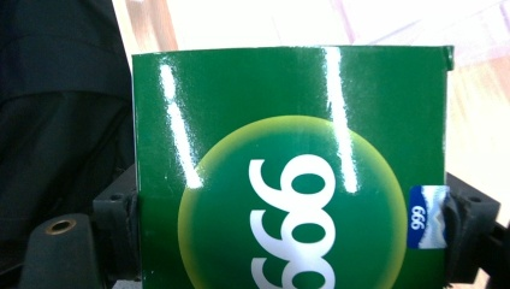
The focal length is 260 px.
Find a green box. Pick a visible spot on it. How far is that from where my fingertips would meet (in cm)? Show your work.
Where the fingertips would meet: at (275, 164), depth ≈ 11.2 cm
Green box: at (291, 134), depth ≈ 6.5 cm
Ahead = object depth - fingertip depth = 6.5 - 11.2 = -4.7 cm
Right of the fingertips ≈ 0.0 cm
Down from the fingertips ≈ -1.1 cm
Distance = sqrt(ahead^2 + right^2 + down^2) = sqrt((-4.7)^2 + 0.0^2 + (-1.1)^2) = 4.8 cm
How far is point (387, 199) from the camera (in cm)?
6.7
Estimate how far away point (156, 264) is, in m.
0.070
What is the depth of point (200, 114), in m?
0.066
